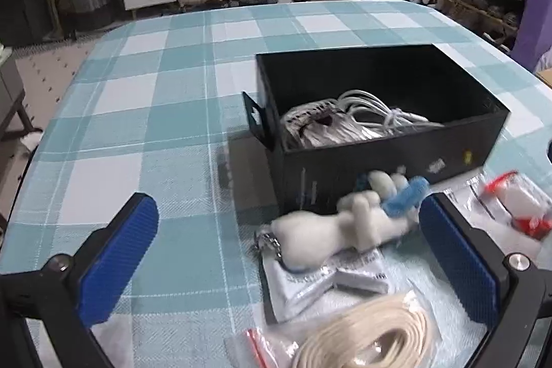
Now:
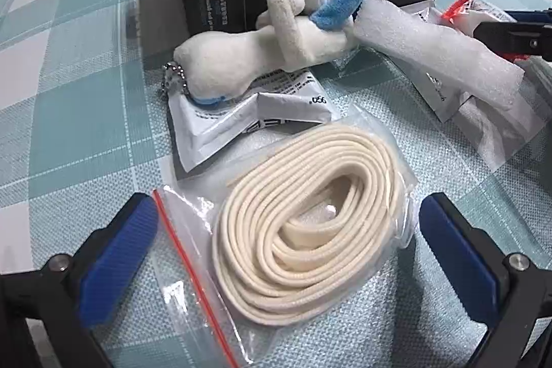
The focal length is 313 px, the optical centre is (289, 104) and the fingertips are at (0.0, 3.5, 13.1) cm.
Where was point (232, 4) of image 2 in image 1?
[320, 190]
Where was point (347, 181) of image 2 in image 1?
[392, 336]
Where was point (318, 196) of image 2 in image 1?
[371, 346]
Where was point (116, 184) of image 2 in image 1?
[215, 318]
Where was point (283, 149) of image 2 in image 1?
[350, 313]
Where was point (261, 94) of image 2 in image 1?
[338, 270]
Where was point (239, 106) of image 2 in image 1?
[321, 277]
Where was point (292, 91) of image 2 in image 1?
[360, 265]
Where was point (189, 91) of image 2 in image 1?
[282, 260]
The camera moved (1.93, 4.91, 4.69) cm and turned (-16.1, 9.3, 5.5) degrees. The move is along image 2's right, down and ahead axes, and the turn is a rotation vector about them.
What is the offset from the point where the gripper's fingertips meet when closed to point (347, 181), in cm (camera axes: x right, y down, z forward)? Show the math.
Match in image 1: (392, 336)
Lens distortion: too large to triangulate
Depth by eye ~ 11.5 cm
Right of the camera = (x - centre x) * depth / focal length = (347 - 289) * 11.5 / 313 = 2.1 cm
Down from the camera = (y - centre y) * depth / focal length = (181 - 104) * 11.5 / 313 = 2.8 cm
From the fingertips = (right, down, depth) - fingertips = (2.1, 2.8, 11.5) - (0.0, 3.5, 13.1) = (2.1, -0.7, -1.6) cm
Between the fingers? maybe
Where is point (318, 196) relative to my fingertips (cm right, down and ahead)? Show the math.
Match in image 1: (371, 346)
Lens distortion: too large to triangulate
Depth by eye ~ 11.6 cm
Right of the camera = (x - centre x) * depth / focal length = (318 - 289) * 11.6 / 313 = 1.1 cm
Down from the camera = (y - centre y) * depth / focal length = (196 - 104) * 11.6 / 313 = 3.4 cm
From the fingertips = (right, down, depth) - fingertips = (1.1, 3.4, 11.6) - (0.0, 3.5, 13.1) = (1.1, -0.1, -1.5) cm
Between the fingers? yes
